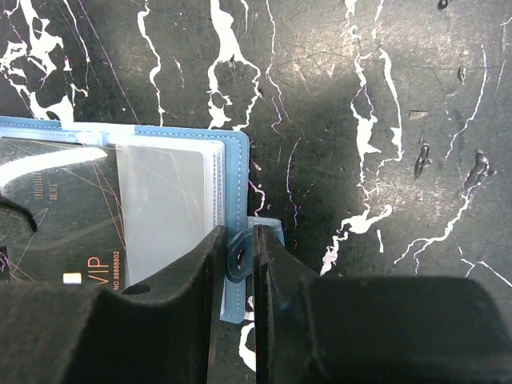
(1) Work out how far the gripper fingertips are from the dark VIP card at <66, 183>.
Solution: 3.8 inches
